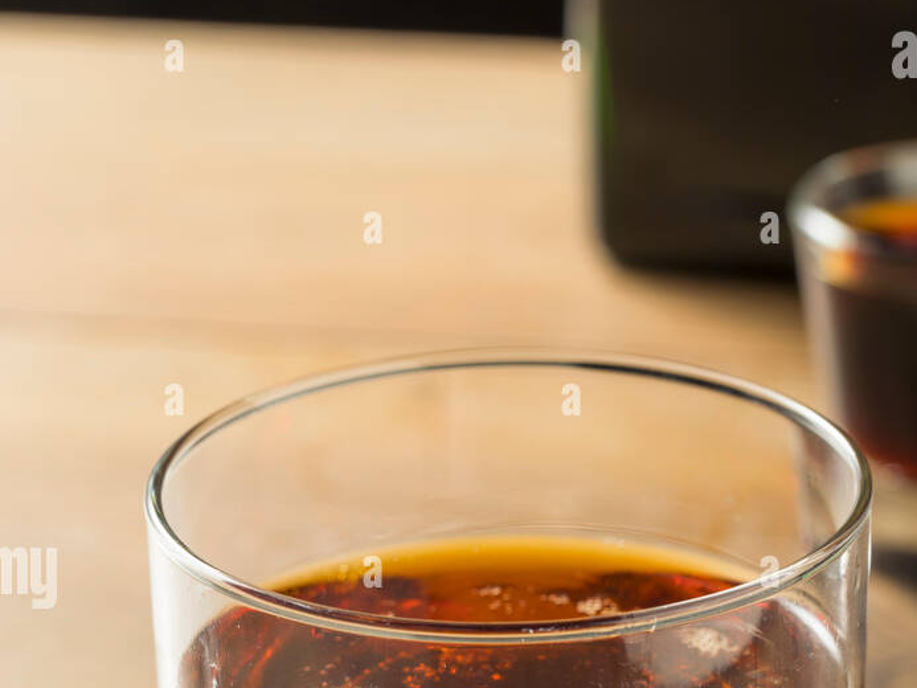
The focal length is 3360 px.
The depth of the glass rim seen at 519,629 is 35.6 cm.
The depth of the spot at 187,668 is 39.4 cm.
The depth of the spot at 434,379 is 43.2 cm.
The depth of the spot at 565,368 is 42.4 cm.
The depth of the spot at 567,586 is 42.2 cm.
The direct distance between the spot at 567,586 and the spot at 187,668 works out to 5.4 cm.
